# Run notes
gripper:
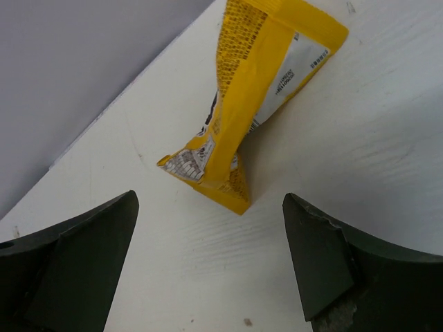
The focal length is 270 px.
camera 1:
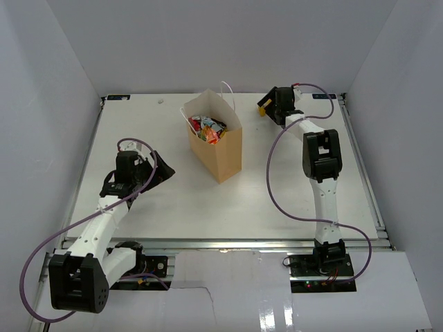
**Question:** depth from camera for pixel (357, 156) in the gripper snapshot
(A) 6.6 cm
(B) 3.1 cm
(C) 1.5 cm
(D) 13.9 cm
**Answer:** D

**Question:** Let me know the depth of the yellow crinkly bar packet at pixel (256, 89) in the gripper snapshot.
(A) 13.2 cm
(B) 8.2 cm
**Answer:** A

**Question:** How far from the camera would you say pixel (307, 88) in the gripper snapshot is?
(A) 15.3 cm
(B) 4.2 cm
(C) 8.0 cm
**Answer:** A

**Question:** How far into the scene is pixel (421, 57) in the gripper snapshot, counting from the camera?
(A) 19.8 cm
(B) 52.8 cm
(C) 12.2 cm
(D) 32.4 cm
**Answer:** C

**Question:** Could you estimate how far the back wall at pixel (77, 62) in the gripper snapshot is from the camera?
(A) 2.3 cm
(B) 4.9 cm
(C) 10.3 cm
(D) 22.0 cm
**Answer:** D

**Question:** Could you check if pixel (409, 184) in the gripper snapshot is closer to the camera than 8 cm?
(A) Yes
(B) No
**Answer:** B

